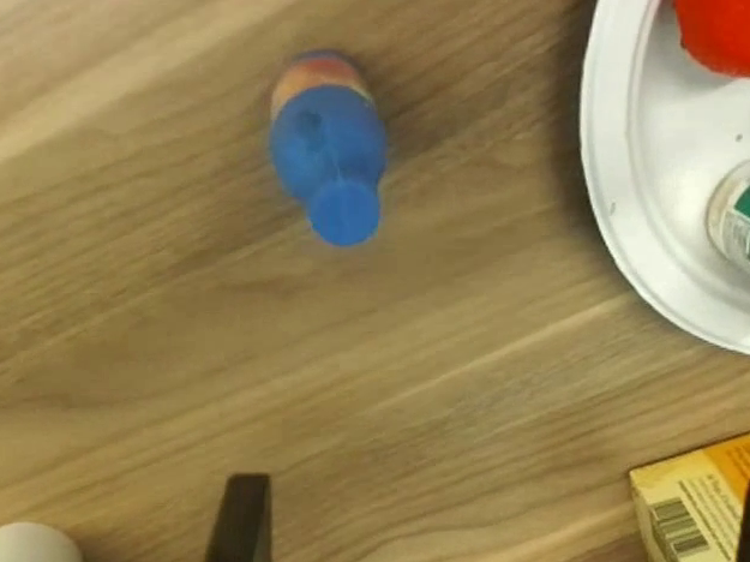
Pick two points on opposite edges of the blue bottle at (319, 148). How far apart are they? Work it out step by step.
Actual size ≈ 3.2 cm
Opposite edges: (269, 148), (387, 148)
Apparent size = 387 - 269 = 118 px
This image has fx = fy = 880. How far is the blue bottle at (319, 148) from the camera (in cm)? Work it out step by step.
Distance from the camera = focal length · actual size / apparent size = 880 · 3.2 / 118 = 23.9 cm
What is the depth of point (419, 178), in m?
0.317
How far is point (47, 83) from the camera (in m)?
0.291
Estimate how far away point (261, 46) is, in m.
0.289
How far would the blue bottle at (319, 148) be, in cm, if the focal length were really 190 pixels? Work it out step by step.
Distance from the camera = focal length · actual size / apparent size = 190 · 3.2 / 118 = 5.2 cm
